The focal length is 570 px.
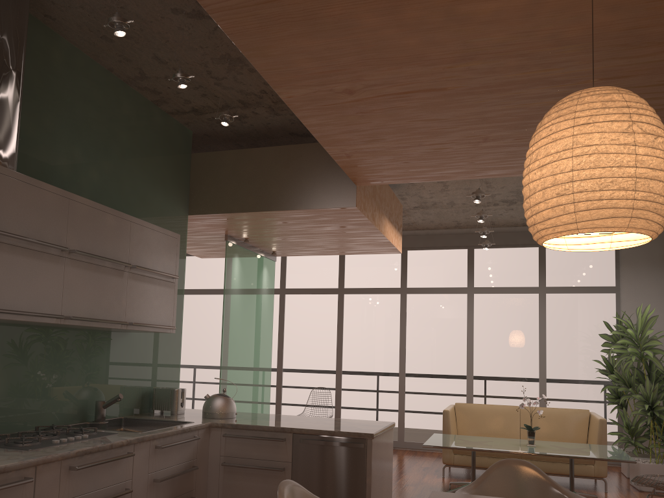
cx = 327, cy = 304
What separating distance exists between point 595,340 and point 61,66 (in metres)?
7.33

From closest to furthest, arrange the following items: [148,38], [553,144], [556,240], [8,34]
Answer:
[553,144]
[556,240]
[8,34]
[148,38]

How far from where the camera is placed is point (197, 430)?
3.95 meters

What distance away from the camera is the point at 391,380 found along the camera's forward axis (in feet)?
29.2

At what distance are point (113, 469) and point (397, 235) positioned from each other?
4.21 metres

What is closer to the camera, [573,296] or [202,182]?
[202,182]

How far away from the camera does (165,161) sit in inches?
189

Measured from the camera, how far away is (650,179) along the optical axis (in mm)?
1528

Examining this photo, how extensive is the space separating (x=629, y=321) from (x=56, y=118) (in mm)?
6236

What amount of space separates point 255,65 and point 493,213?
5689mm

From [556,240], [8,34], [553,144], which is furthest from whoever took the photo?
[8,34]

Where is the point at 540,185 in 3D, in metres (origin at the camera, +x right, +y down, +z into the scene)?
(0.62, -0.34, 1.66)

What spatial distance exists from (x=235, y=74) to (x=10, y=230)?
2.03 m

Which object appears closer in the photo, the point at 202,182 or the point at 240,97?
the point at 240,97

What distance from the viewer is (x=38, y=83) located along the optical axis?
11.5ft

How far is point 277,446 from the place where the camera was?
13.0 ft

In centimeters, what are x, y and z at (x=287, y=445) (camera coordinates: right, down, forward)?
(-28, 97, 393)

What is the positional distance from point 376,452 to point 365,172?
2.06 metres

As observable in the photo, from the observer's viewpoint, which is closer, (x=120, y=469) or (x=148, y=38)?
(x=120, y=469)

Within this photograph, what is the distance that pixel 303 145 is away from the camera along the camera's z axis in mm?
4881

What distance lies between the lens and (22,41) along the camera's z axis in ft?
9.94

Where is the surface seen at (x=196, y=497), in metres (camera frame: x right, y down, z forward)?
(-0.90, 1.32, 3.94)

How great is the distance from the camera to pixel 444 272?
8.81m
